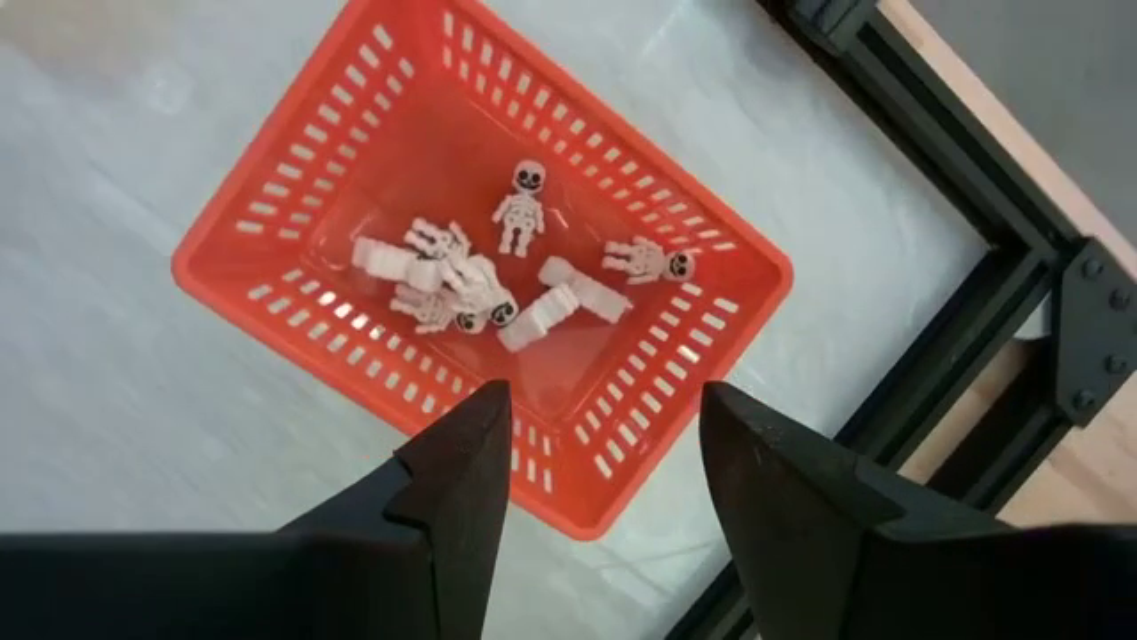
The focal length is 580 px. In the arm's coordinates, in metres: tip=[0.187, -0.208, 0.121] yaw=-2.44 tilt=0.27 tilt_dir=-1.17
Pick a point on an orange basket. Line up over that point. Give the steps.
Orange basket: at (429, 98)
Spot straight below the gripper: (569, 331)
Error right in the image ≈ -0.052 m
Error up in the image ≈ 0.087 m
Image right, in the arm's axes = (cos(yaw), sin(yaw)) = (cos(-2.44), sin(-2.44)) = (-0.764, -0.645)
Image up, in the arm's axes = (-sin(yaw), cos(yaw)) = (0.645, -0.764)
Move = error right × image right + error up × image up = -0.052 × (-0.764, -0.645) + 0.087 × (0.645, -0.764) = (0.096, -0.033) m
Target = tip + move = (0.187, -0.208) + (0.096, -0.033) = (0.283, -0.241) m
Distance to move = √(0.096² + (-0.033)²) = 0.102 m
Lined up already (within 0.02 m)? 0.102 ≥ 0.02, so no
